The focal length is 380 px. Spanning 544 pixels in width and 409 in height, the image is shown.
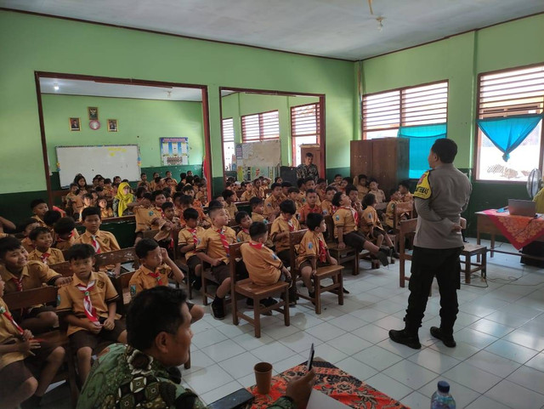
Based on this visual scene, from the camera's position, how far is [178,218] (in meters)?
5.43

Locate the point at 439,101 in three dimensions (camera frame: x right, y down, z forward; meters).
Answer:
(3.22, -1.97, 7.26)

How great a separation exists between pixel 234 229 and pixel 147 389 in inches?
155

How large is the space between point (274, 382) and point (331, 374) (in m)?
0.28

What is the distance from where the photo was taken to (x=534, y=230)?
15.3 ft

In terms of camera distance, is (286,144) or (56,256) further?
(286,144)

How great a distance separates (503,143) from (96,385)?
7.06m

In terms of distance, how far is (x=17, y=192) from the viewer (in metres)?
5.21

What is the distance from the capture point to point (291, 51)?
766cm

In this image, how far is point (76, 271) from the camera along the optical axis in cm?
272

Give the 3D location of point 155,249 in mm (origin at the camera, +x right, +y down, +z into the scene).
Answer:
(-958, 369, 3105)

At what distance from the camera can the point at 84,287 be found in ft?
8.86

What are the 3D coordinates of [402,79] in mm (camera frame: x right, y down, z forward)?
(2689, -2575, 7805)

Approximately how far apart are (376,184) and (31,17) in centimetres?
618

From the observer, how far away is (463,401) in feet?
8.13

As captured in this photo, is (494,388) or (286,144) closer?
(494,388)

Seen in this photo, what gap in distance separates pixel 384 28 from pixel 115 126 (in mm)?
8173

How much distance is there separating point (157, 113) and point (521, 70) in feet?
32.1

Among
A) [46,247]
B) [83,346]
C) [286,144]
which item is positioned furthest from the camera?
[286,144]

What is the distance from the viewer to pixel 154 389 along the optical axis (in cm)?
112

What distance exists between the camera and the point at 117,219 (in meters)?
5.61

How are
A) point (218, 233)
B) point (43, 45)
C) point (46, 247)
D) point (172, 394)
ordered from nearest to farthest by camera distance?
1. point (172, 394)
2. point (46, 247)
3. point (218, 233)
4. point (43, 45)
